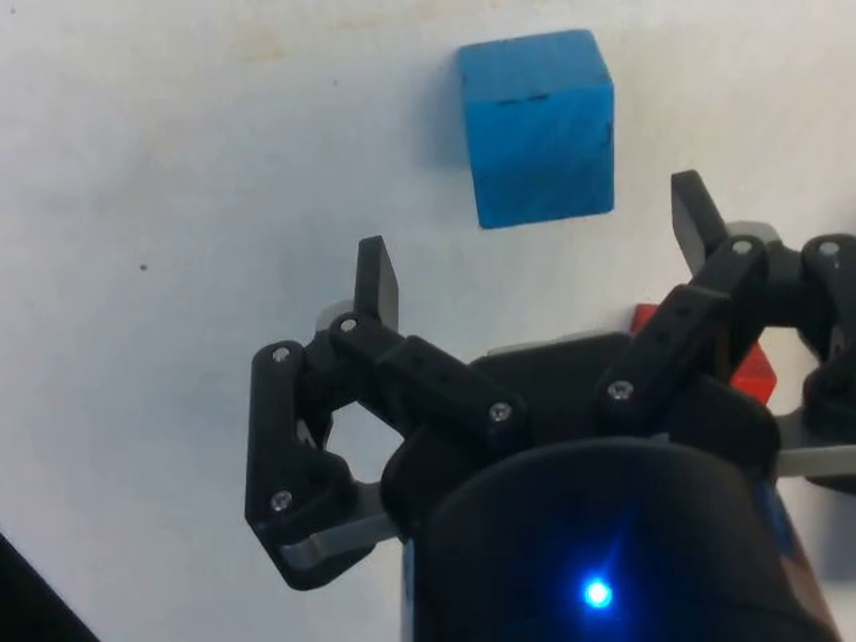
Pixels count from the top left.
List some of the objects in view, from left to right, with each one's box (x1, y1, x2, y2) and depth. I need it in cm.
1. blue cube: [459, 31, 614, 229]; 26.2 cm
2. red block: [631, 304, 777, 405]; 34.5 cm

